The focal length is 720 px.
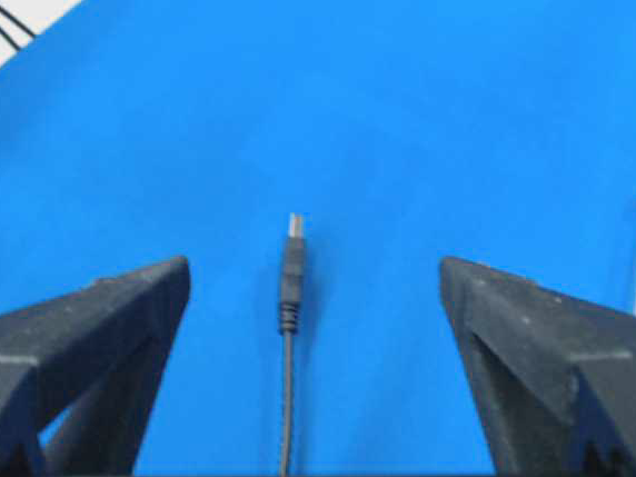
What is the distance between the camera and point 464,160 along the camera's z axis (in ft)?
1.12

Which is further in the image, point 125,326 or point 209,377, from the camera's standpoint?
point 209,377

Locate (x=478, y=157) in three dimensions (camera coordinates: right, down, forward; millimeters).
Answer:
(77, -39, 345)

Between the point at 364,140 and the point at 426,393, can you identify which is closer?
the point at 426,393

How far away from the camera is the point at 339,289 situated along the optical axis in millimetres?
284

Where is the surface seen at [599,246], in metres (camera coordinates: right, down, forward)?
(0.126, 0.003, 0.322)

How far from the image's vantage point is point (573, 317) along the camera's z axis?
10.3cm

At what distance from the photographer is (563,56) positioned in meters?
0.40

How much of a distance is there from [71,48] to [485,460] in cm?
26.1

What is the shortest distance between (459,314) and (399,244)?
164 millimetres

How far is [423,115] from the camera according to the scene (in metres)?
0.36

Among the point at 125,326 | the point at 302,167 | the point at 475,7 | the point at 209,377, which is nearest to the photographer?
the point at 125,326

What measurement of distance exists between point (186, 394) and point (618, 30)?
1.103ft

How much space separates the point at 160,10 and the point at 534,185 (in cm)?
20.7

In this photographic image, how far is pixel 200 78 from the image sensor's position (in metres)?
0.35

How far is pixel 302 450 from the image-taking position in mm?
239

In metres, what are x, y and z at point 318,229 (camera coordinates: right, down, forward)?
(0.000, -0.004, 0.302)

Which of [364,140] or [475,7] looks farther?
[475,7]

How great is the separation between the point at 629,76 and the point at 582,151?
77 millimetres

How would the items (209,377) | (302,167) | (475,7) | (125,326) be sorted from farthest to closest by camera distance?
(475,7) > (302,167) > (209,377) > (125,326)

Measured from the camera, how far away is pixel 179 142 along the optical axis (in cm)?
32.3

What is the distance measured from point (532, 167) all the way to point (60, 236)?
215 millimetres

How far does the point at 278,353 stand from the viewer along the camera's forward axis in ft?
0.86
